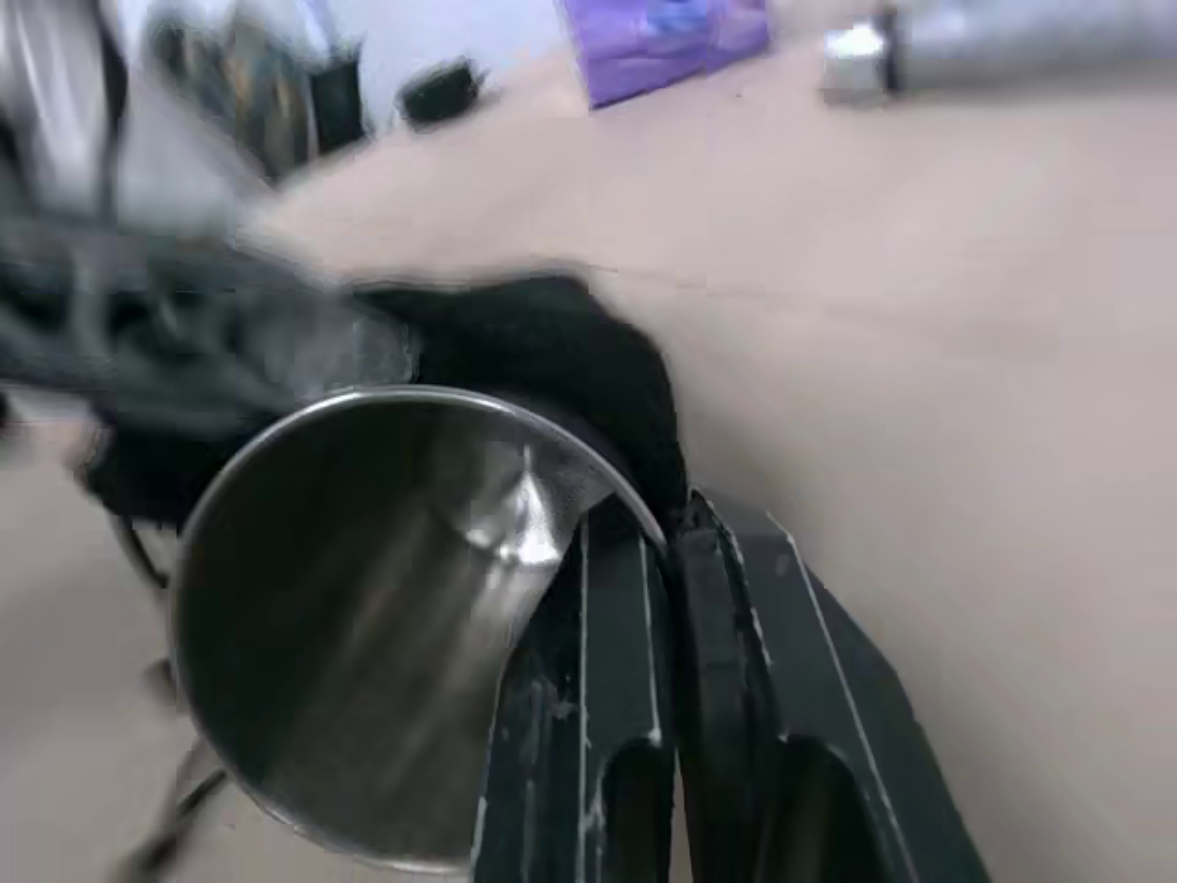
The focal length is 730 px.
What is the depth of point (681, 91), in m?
0.39
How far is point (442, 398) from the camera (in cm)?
7.6
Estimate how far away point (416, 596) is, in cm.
12.7
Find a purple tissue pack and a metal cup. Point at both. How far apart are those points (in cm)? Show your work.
Purple tissue pack: at (639, 46), depth: about 39.5 cm
Metal cup: at (374, 552), depth: about 12.2 cm
Difference in the image plane: about 24.3 cm
Depth difference = 39.5 - 12.2 = 27.3 cm
Straight-line distance = sqrt(difference in the image plane^2 + depth difference^2) = sqrt(24.3^2 + 27.3^2) = 36.5 cm
